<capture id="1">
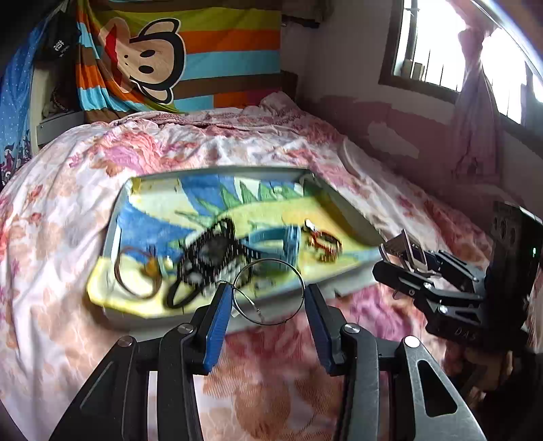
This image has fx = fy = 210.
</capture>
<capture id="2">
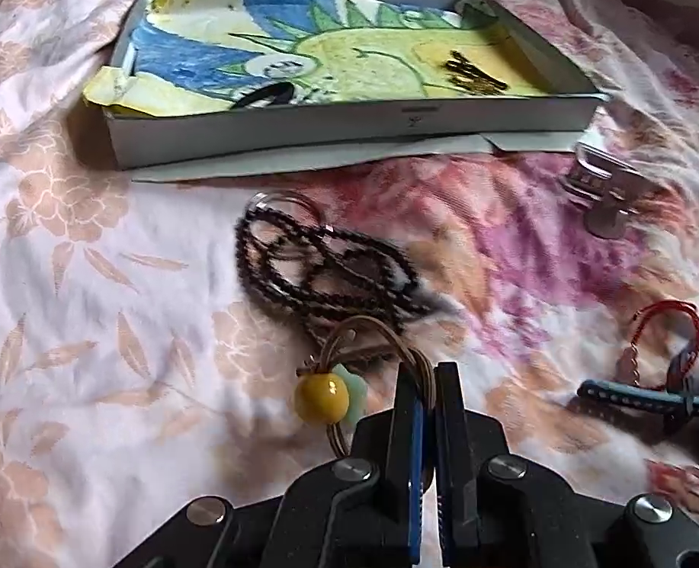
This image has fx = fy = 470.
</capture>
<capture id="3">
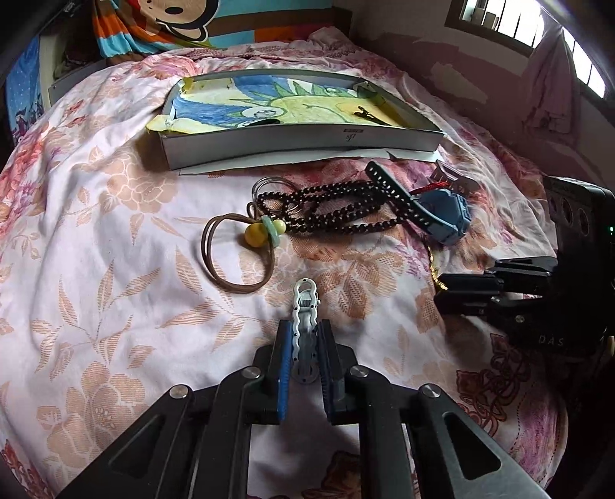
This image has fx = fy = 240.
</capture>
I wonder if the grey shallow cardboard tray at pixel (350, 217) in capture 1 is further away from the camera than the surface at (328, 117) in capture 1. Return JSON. {"estimate": false}
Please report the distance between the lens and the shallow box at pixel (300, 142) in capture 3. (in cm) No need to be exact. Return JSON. {"estimate_cm": 20}
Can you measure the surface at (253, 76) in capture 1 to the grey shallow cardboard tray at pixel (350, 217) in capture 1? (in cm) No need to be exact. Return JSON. {"estimate_cm": 147}
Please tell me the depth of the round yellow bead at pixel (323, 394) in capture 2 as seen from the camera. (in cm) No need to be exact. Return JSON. {"estimate_cm": 14}
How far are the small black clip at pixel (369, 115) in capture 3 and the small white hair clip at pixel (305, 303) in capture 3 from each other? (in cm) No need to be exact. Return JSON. {"estimate_cm": 31}
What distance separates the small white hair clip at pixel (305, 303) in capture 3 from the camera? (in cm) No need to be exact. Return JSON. {"estimate_cm": 13}
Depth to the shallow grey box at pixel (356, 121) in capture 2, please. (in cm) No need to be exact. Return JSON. {"estimate_cm": 26}
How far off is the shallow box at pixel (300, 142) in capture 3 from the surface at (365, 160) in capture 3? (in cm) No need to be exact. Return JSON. {"estimate_cm": 7}
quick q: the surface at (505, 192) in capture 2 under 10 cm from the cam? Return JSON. {"estimate": false}
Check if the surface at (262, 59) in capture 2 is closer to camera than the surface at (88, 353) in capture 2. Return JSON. {"estimate": false}
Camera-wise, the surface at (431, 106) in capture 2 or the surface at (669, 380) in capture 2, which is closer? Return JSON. {"estimate": "surface at (669, 380) in capture 2"}
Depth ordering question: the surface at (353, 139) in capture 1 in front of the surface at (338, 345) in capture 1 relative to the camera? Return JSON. {"estimate": false}
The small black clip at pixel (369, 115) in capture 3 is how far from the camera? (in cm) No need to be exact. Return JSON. {"estimate_cm": 29}
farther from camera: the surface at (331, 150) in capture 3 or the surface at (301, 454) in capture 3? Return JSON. {"estimate": "surface at (331, 150) in capture 3"}
